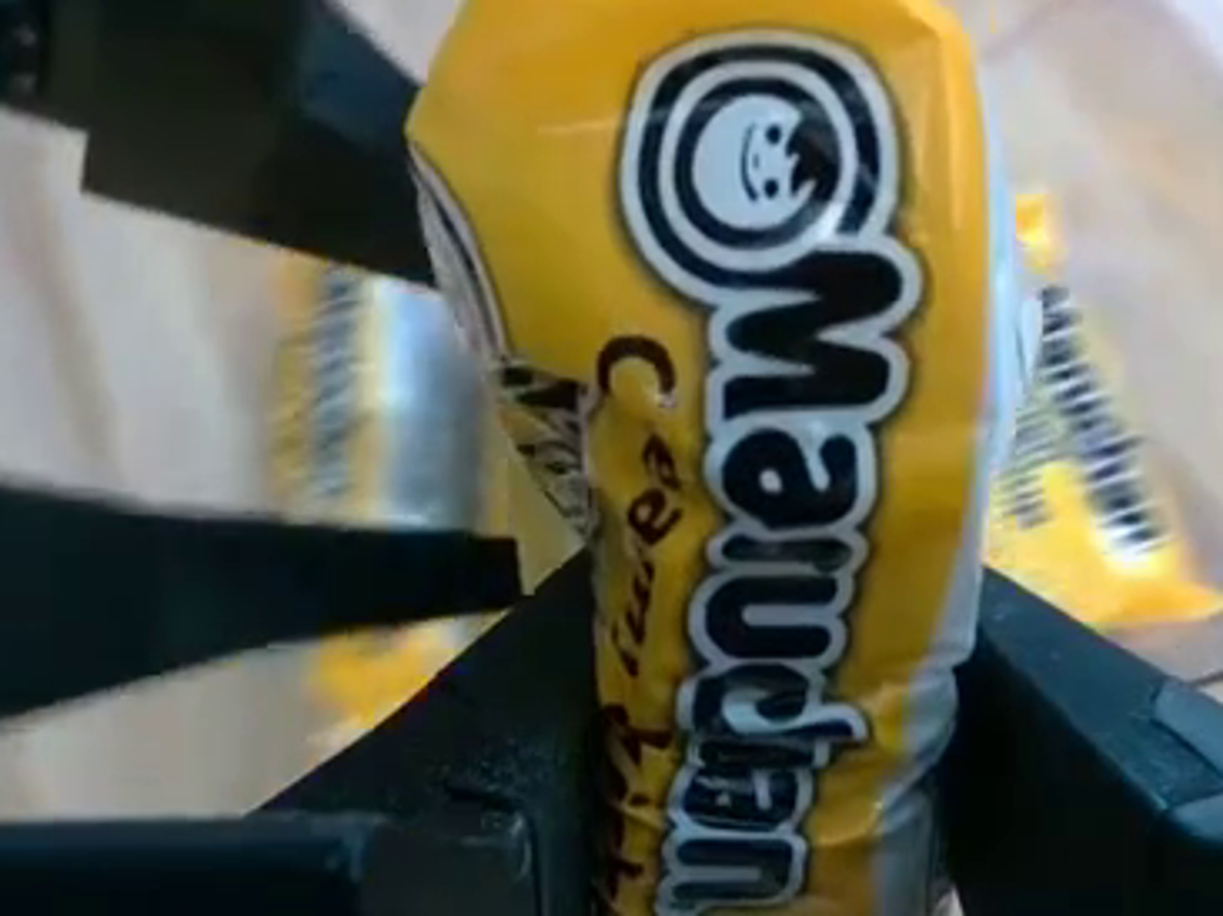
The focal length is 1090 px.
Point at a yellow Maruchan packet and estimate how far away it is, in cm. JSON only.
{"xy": [713, 198], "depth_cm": 7.0}
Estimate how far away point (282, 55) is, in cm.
11.0
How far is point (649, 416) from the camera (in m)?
0.072
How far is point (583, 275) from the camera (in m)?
0.072
